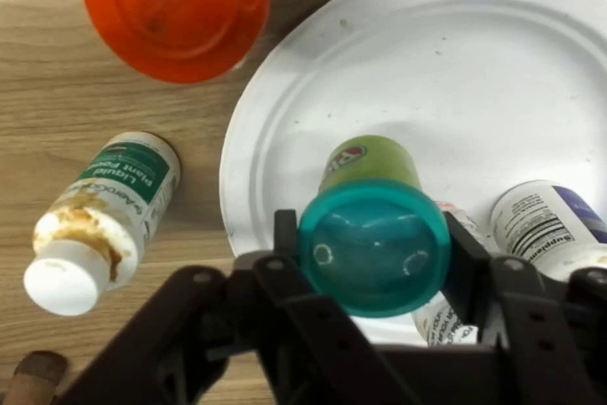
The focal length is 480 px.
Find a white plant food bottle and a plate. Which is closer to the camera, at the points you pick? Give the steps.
White plant food bottle: pixel (96, 229), depth ≈ 17.9 cm
Plate: pixel (487, 59), depth ≈ 21.4 cm
Depths: 17.9 < 21.4
Closer: white plant food bottle
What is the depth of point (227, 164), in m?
0.23
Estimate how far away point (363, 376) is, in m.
0.08
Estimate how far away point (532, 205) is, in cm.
22.3
